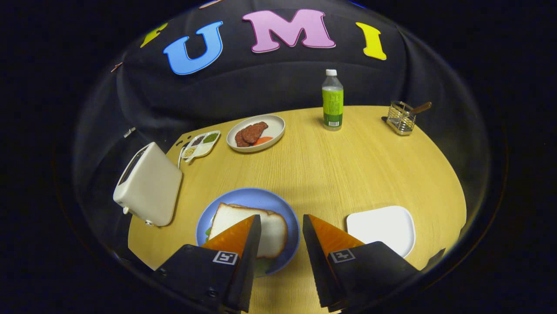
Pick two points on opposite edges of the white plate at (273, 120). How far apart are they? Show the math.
Real size ≈ 20.5 cm
Opposite edges: (227, 143), (285, 123)
Apparent size = sqrt((285 - 227)^2 + (143 - 123)^2) = 61 px
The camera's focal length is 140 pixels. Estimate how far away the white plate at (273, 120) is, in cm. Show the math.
Distance from the camera = focal length * real size / apparent size = 140 * 20.5 / 61 = 47.0 cm
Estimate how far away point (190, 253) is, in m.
0.058
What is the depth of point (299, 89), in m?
0.542
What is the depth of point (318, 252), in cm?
8.3
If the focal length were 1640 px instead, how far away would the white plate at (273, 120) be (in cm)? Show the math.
Distance from the camera = focal length * real size / apparent size = 1640 * 20.5 / 61 = 551.1 cm
